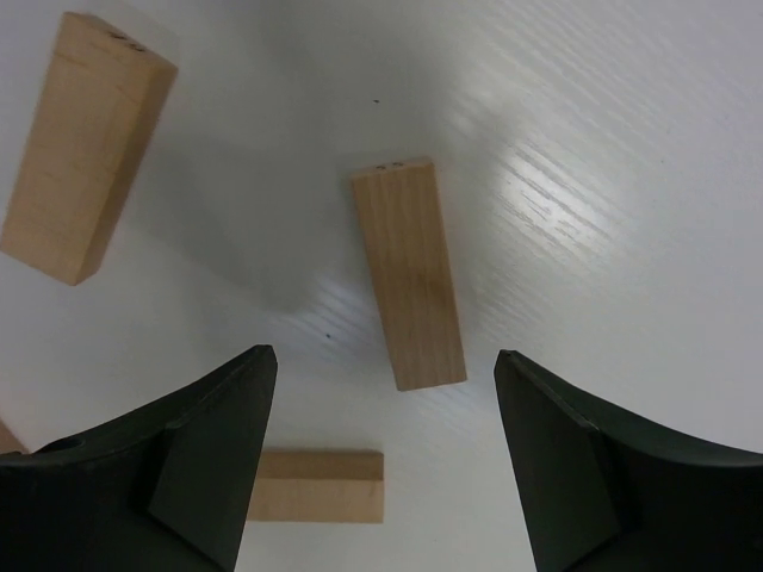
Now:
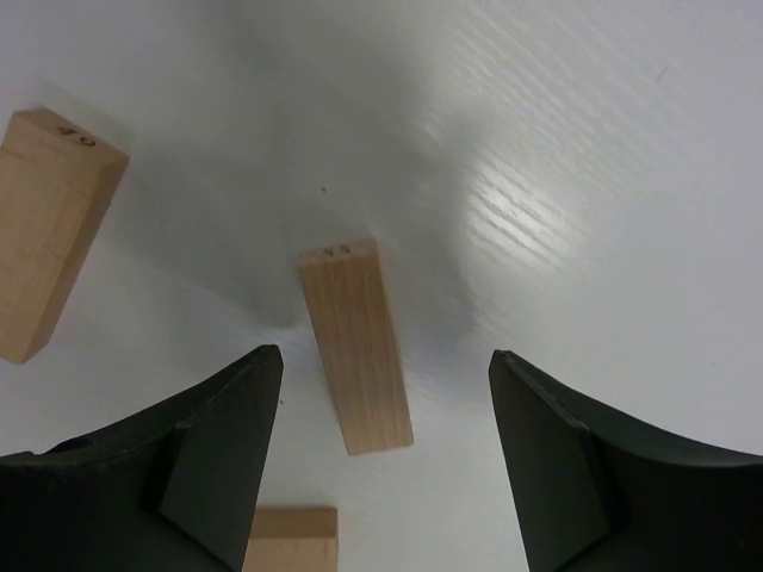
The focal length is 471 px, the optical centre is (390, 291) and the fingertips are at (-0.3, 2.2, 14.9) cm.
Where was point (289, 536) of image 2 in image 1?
[334, 478]
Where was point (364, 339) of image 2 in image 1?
[417, 261]
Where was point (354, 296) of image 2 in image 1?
[408, 212]
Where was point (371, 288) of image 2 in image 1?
[426, 204]
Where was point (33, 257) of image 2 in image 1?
[85, 171]
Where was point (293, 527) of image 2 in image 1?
[339, 469]
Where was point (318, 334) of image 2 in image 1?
[370, 254]
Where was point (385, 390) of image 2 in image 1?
[438, 321]
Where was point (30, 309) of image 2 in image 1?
[81, 226]
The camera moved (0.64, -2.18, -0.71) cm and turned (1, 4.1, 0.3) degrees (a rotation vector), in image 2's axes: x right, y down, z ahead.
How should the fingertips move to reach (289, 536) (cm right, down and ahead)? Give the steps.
In image 1: (334, 478)
Lens distortion: small
Corrected for the turn = (334, 478) rotated by (-1, -4.1, -0.3) degrees = (300, 490)
Disparity in y = 490 − 536 = -46 px
Pixels from centre = 490 − 291 = 199 px
Depth = (focal length × move down − pixels from centre × move ahead) ÷ disparity = (471 × (-2.18) − 199 × (-0.71)) ÷ (-46) = (-1026.78 − (-141.29)) ÷ (-46) = -885.49 ÷ (-46) = 19.2 cm
Right of the camera ≈ -4.2 cm
Down from the camera ≈ 10.1 cm
Offset = (right, down, depth) − fingertips = (-4.2, 10.1, 19.2) − (-0.3, 2.2, 14.9) = (-3.9, 7.9, 4.3) cm
Between the fingers? no
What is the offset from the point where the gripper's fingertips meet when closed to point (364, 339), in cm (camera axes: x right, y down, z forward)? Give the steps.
In image 1: (417, 261)
Lens distortion: small
Corrected for the turn = (417, 261) rotated by (-1, -4.1, -0.3) degrees = (383, 269)
Disparity in y = 269 − 339 = -70 px
Pixels from centre = 269 − 291 = -22 px
Depth = (focal length × move down − pixels from centre × move ahead) ÷ disparity = (471 × (-2.18) − (-22) × (-0.71)) ÷ (-70) = (-1026.78 − 15.62) ÷ (-70) = -1042.4 ÷ (-70) = 14.9 cm
Right of the camera = (x − centre x) × depth ÷ focal length = (364 − 390) × 14.9 ÷ 471 = -0.8 cm
Down from the camera = (y − centre y) × depth ÷ focal length = (339 − 291) × 14.9 ÷ 471 = 1.5 cm
Offset = (right, down, depth) − fingertips = (-0.8, 1.5, 14.9) − (-0.3, 2.2, 14.9) = (-0.5, -0.7, 0.0) cm
Between the fingers? maybe
